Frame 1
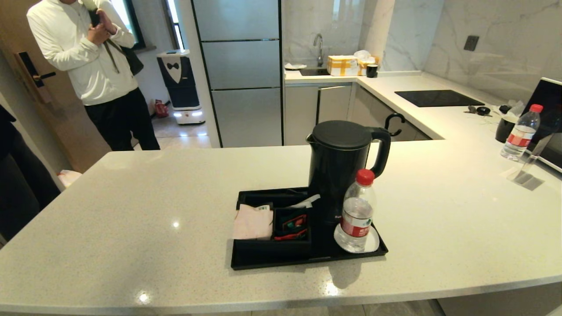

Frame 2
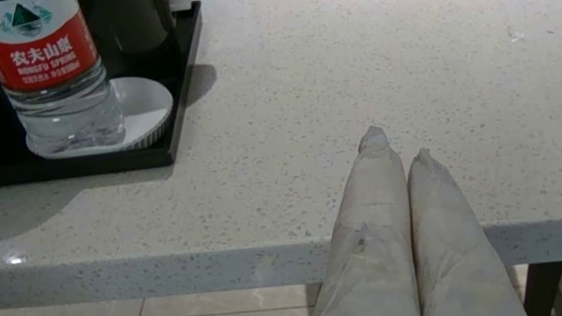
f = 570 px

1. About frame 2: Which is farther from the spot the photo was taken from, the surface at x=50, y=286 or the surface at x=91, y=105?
The surface at x=91, y=105.
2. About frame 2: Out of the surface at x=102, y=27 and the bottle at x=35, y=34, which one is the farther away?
The surface at x=102, y=27.
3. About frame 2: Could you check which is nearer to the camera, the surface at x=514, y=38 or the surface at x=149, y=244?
The surface at x=149, y=244.
